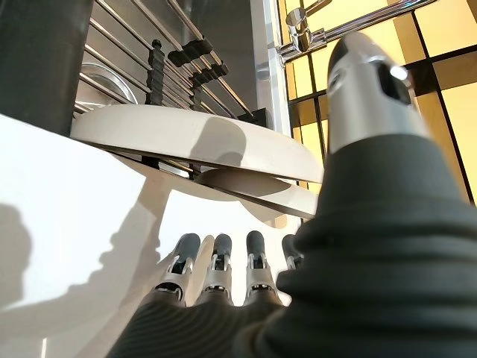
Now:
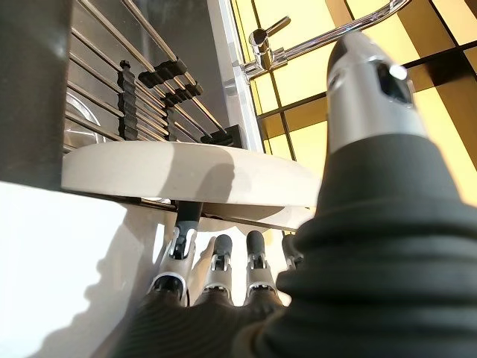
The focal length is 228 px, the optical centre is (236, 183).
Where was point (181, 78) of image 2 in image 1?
[207, 57]
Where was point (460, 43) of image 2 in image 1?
out of view
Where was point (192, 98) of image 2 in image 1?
[218, 79]
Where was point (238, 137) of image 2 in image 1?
[264, 121]
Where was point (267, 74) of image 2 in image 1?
[305, 57]
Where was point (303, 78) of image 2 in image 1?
hidden
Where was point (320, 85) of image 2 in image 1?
hidden
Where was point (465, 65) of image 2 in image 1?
out of view
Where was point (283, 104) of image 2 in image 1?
[318, 88]
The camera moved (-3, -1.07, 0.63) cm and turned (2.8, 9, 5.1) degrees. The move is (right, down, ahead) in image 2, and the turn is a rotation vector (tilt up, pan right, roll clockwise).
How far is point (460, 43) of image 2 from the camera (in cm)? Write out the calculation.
Match in image 1: out of view, so can't triangulate
Estimated depth ≈ 49.5 cm
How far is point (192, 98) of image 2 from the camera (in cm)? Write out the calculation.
Match in image 1: (218, 79)
Lens distortion: small
Without the rotation = (218, 79) rotated by (-2.8, -9, -5.1) degrees = (173, 93)
Shift in x = 173 − 192 = -19 px
Pixels from centre = 173 − 236 = -63 px
Depth = (focal length × move right − pixels from centre × move ahead) ÷ shift = (228 × (-3) − (-63) × 0.63) ÷ (-19) = (-684 − (-39.69)) ÷ (-19) = -644.31 ÷ (-19) = 33.9 cm
